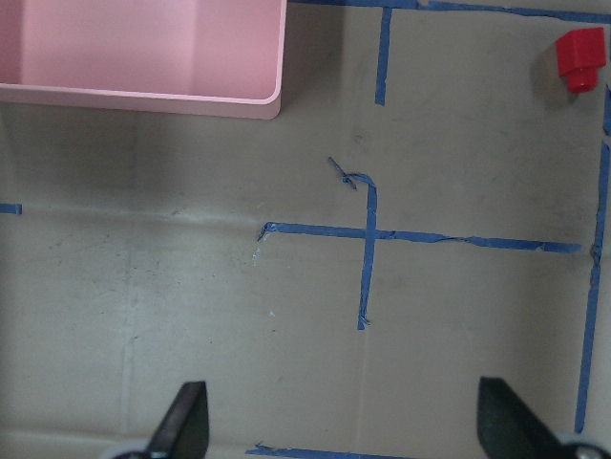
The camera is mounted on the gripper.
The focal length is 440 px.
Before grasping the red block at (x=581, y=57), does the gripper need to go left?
No.
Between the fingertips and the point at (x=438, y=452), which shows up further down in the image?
The point at (x=438, y=452) is further down in the image.
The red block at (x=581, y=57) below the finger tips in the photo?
No.
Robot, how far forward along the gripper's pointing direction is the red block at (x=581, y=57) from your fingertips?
Along where the gripper points, the separation between its tips and the red block at (x=581, y=57) is 11.5 in.
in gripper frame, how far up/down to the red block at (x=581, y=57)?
The up/down offset of the red block at (x=581, y=57) from the tool axis, in the gripper's frame, is 7.6 in up.
